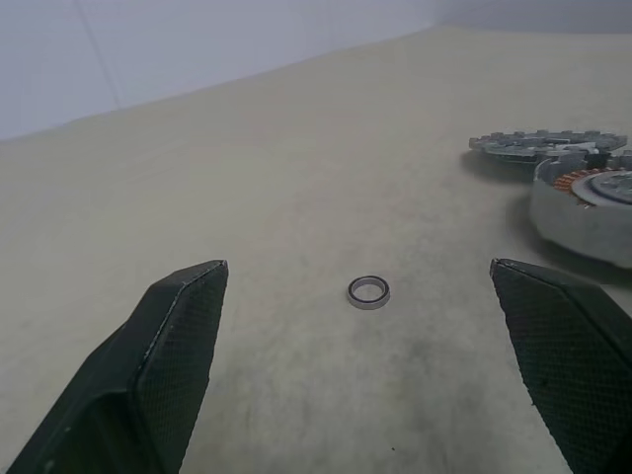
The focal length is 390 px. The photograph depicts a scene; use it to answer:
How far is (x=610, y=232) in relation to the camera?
147 millimetres

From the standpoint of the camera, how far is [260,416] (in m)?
0.129

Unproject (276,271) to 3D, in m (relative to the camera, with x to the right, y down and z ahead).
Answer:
(-0.020, 0.017, 0.195)

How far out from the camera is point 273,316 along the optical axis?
0.552 feet

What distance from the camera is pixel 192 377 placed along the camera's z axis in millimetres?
76

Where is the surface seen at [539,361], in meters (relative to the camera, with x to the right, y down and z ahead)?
(0.046, 0.026, 0.080)

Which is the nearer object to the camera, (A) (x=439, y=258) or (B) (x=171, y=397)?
(B) (x=171, y=397)

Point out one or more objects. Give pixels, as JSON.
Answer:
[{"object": "small ring", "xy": [367, 290]}]

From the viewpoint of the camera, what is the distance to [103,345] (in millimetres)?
64

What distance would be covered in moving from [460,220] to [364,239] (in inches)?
2.04

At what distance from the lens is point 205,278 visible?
86 mm

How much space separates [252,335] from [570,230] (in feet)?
0.452

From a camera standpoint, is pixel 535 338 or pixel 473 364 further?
pixel 473 364

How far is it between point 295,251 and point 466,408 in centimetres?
11.3

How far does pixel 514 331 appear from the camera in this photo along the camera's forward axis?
0.298 ft

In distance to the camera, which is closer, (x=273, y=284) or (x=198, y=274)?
(x=198, y=274)

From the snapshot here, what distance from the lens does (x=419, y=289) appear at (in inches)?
6.68

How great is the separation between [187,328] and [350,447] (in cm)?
7.2
